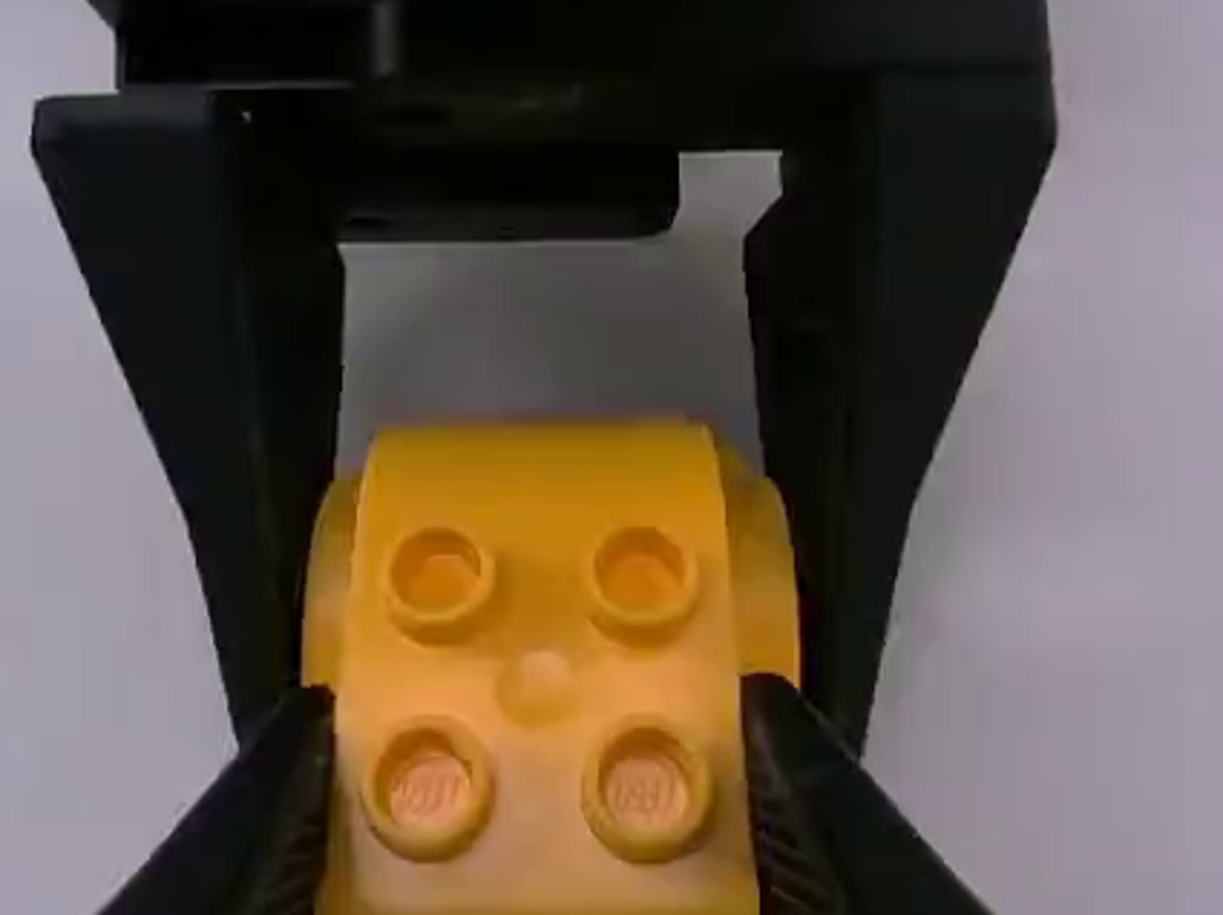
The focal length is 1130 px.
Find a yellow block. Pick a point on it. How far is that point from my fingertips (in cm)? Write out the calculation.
Where the fingertips would meet: at (552, 746), depth ≈ 9.5 cm
Yellow block: at (545, 605), depth ≈ 9.2 cm
Ahead = object depth - fingertip depth = 9.2 - 9.5 = -0.3 cm
Right of the fingertips ≈ -0.1 cm
Down from the fingertips ≈ -1.3 cm
Distance = sqrt(ahead^2 + right^2 + down^2) = sqrt((-0.3)^2 + (-0.1)^2 + (-1.3)^2) = 1.3 cm
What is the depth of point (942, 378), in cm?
11.3
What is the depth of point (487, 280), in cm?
19.2
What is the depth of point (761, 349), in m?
0.146
